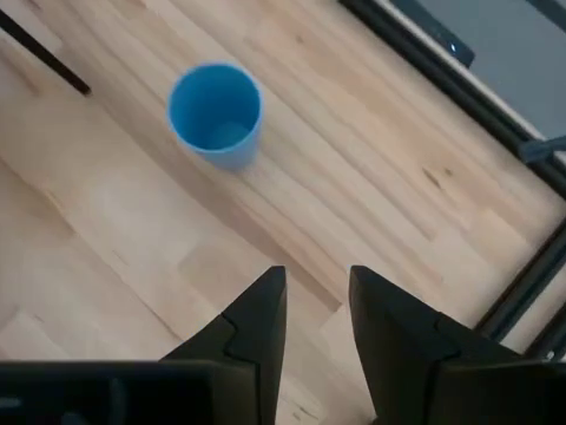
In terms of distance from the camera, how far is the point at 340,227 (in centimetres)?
40.8

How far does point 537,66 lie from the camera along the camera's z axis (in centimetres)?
136.9

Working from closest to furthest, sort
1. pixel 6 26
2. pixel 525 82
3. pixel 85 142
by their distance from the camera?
pixel 6 26, pixel 85 142, pixel 525 82

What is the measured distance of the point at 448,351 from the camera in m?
0.062

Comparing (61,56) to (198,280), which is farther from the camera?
(61,56)

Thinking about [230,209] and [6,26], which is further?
[230,209]

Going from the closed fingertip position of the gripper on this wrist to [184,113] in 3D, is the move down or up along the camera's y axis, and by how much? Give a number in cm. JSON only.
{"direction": "up", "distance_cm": 10.7}

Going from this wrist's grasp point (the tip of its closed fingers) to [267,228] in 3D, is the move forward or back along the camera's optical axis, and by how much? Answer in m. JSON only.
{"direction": "forward", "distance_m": 0.298}

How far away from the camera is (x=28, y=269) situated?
398mm

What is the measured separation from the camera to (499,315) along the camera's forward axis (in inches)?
15.05

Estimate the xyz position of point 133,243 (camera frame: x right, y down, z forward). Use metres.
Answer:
(-0.156, 0.033, 0.403)

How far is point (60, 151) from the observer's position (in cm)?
41.5

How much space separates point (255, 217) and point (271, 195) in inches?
1.17

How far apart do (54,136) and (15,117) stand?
49 mm

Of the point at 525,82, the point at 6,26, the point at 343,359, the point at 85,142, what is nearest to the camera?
the point at 6,26

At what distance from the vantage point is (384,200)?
1.354ft

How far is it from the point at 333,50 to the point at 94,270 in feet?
1.156

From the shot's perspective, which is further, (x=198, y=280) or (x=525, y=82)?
(x=525, y=82)

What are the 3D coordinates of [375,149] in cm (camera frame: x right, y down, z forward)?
(10.1, -6.9, 42.0)

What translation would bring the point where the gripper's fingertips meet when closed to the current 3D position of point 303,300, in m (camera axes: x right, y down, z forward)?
(0.010, 0.072, 0.288)

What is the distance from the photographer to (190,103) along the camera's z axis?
0.348 meters

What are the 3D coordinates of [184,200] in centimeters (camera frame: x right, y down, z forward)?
(-10.4, -1.3, 41.0)

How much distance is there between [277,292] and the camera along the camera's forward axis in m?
0.088

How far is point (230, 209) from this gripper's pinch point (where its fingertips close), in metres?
0.308

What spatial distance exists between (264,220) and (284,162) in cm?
6.6

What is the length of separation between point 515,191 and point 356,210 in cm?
17.7

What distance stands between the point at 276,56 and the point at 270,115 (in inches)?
2.75
